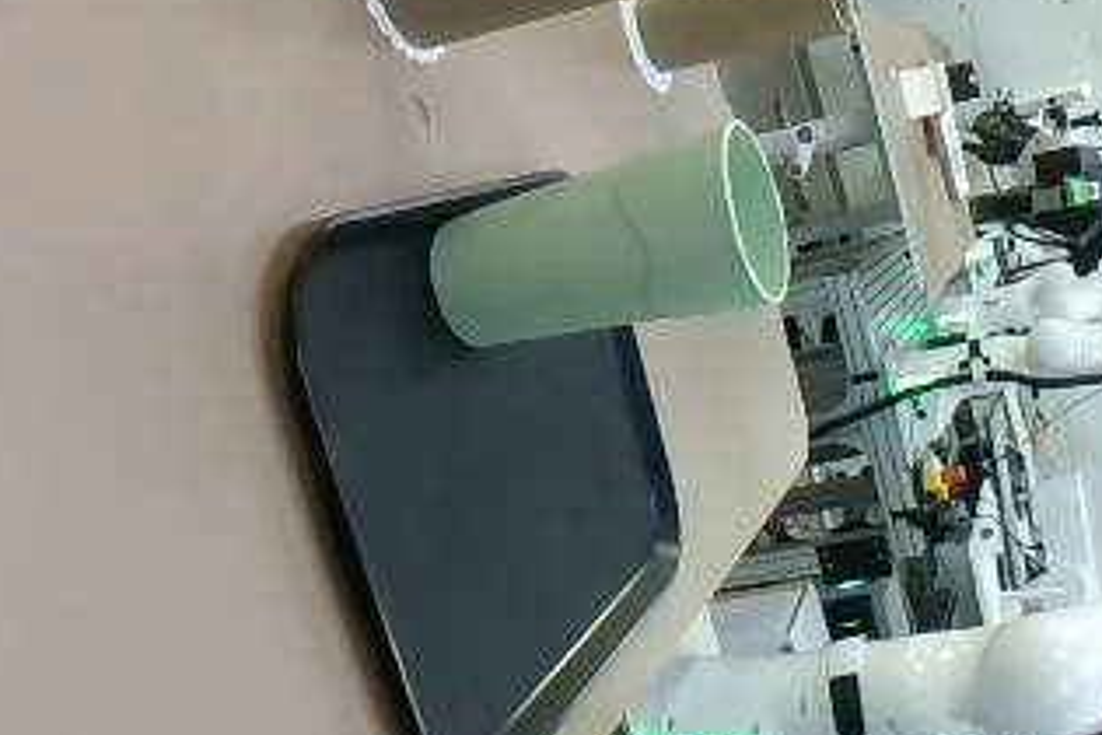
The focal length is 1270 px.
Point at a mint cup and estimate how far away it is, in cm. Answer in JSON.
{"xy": [676, 232], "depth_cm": 54.8}
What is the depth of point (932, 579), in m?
2.835
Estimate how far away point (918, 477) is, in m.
2.579
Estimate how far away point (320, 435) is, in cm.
48.2
